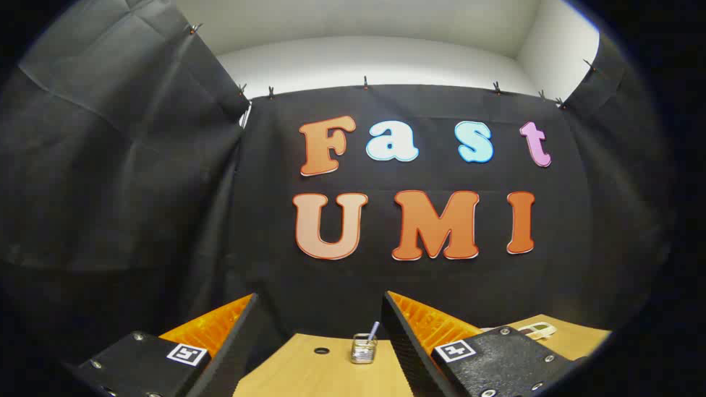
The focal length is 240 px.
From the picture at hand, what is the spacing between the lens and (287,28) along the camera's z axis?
1.526 meters

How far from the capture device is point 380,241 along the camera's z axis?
911 mm

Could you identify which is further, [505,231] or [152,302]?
[505,231]

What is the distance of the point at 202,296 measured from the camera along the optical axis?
716 millimetres

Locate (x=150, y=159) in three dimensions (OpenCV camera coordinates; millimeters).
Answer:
(-624, -144, 529)

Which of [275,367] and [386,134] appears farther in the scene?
[386,134]

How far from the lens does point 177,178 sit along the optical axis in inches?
25.86

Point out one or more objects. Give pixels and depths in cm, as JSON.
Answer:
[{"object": "cup", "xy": [363, 349], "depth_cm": 65.4}]

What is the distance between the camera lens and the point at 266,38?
1.612 metres

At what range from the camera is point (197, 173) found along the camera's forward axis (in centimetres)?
76.0

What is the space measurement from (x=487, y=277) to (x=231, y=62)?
275.5 centimetres

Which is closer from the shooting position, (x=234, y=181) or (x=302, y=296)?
(x=302, y=296)

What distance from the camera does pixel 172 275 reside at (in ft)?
1.958

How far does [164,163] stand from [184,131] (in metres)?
0.178

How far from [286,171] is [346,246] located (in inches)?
19.58

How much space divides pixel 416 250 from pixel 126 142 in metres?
1.079

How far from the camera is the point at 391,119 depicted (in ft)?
3.629

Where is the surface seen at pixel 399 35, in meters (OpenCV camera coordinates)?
(0.498, -1.699, 1.638)
